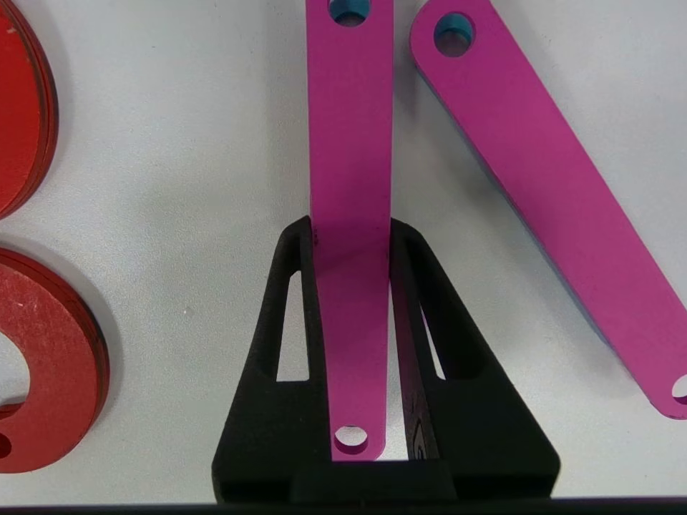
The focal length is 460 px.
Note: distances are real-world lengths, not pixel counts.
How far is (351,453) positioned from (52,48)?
0.447ft

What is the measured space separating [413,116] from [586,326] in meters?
0.078

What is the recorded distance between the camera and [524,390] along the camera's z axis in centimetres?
14.2

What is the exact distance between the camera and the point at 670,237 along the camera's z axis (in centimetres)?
13.0

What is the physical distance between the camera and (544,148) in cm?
11.1

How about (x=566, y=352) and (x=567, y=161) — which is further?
(x=566, y=352)

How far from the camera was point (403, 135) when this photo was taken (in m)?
0.121

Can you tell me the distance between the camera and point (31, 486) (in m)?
0.148

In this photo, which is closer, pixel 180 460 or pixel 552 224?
pixel 552 224

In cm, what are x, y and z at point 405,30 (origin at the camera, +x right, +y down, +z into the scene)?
(1.5, -5.6, 11.4)

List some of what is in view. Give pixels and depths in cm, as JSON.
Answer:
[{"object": "pink bar", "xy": [351, 142], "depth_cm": 10.5}]

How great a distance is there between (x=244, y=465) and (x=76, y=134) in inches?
3.94

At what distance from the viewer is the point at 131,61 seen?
114 mm

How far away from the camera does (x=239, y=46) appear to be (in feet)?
0.375

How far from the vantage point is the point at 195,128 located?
0.119m

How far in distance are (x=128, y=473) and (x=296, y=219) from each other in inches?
4.02

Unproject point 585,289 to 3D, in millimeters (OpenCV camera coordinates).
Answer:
(62, 8, 121)

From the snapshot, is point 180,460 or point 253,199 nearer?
point 253,199
